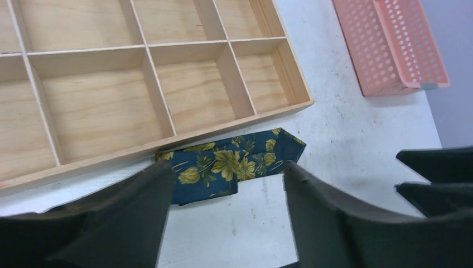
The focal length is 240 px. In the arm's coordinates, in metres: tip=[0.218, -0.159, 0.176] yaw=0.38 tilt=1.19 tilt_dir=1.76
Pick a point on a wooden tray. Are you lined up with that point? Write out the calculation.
Wooden tray: pixel (135, 76)
Where the gripper would land if lowered straight down: (184, 179)
Gap right in the picture ≈ -0.059 m
Gap up in the picture ≈ 0.128 m
Picture right, in the arm's axes = (cos(yaw), sin(yaw)) = (cos(0.38), sin(0.38)) = (0.929, 0.371)
Picture up, in the arm's axes = (-sin(yaw), cos(yaw)) = (-0.371, 0.929)
Move = gap right * picture right + gap up * picture up = -0.059 * (0.929, 0.371) + 0.128 * (-0.371, 0.929) = (-0.102, 0.097) m
Goal = tip + move = (0.218, -0.159) + (-0.102, 0.097) = (0.116, -0.062) m
Length of the move = sqrt((-0.102)^2 + 0.097^2) = 0.141 m
Lined up (within 0.02 m)? 0.141 >= 0.02, so no
